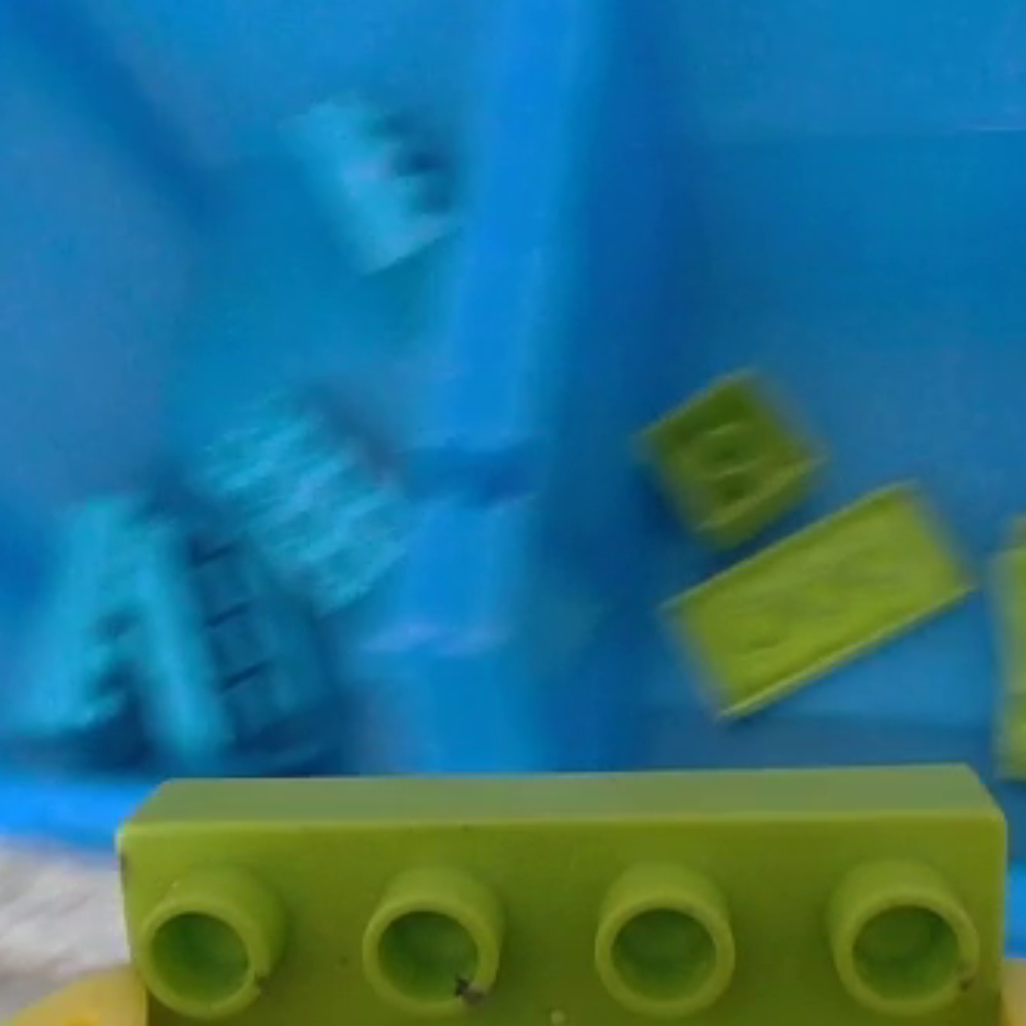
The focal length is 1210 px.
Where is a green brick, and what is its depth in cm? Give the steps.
Position in the image: (658, 990)
Edges: (153, 1005), (996, 990)
Size in pixels = sqrt((996 - 153)^2 + (1005 - 990)^2) = 843 px
Physical size ≈ 5.9 cm
Depth = focal length * physical size / size in pixels = 1210 * 5.9 / 843 = 8.5 cm
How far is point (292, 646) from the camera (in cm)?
30.8
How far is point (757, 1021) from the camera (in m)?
0.086
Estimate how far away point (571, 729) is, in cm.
23.7
